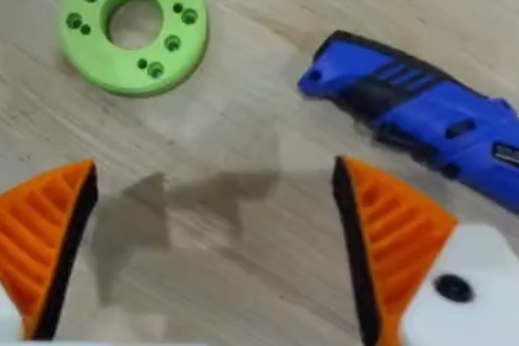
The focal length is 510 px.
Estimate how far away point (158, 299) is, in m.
0.312
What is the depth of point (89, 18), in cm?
30.3
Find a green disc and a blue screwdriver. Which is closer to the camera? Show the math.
Green disc: pixel (134, 20), depth ≈ 32.2 cm
Blue screwdriver: pixel (473, 134), depth ≈ 25.8 cm
Compare the depths: 25.8 < 32.2
Closer to the camera: blue screwdriver
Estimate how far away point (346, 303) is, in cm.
31.1
